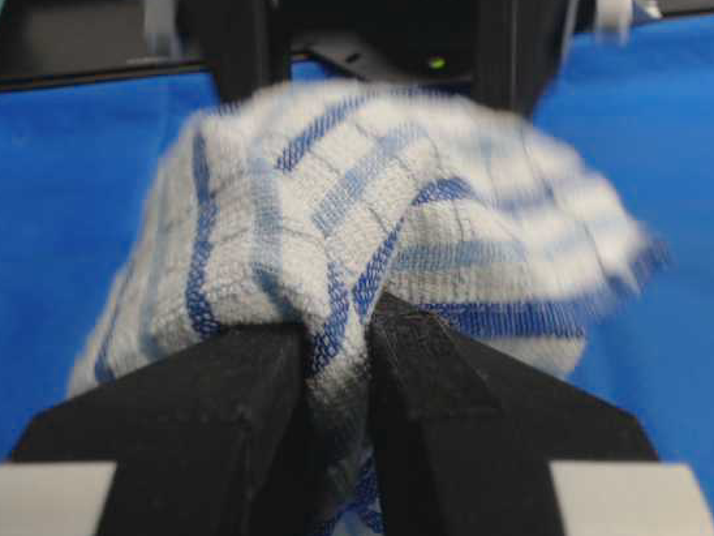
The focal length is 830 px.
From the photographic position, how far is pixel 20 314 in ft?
1.650

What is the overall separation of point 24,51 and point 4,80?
5.1 cm

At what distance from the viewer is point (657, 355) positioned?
42.2cm

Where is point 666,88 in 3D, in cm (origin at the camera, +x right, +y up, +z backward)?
(20.8, 12.1, -56.4)

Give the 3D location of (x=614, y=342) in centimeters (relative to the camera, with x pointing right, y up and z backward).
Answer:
(13.2, -3.8, -43.0)

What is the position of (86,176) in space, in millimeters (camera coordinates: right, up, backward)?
(-194, 66, -590)

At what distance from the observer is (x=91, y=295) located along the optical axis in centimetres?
50.7

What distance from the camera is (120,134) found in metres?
0.618

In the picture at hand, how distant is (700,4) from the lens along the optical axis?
2.056 feet

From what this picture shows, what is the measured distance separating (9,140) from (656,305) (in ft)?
1.585

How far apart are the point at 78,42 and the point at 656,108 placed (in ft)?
1.582

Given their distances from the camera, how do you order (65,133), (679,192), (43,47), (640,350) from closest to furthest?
(640,350), (679,192), (65,133), (43,47)

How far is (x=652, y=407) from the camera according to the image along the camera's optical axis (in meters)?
0.401

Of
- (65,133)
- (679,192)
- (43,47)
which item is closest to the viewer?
(679,192)

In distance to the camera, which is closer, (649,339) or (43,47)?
(649,339)

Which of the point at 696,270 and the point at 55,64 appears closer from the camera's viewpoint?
the point at 696,270

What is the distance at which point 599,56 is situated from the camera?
0.585 metres

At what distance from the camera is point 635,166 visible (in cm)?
52.0

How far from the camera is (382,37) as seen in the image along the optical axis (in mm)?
600

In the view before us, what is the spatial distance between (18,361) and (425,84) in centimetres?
31.5

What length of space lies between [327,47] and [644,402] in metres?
0.350

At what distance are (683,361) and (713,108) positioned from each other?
0.209 m

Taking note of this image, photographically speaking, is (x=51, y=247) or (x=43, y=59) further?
(x=43, y=59)
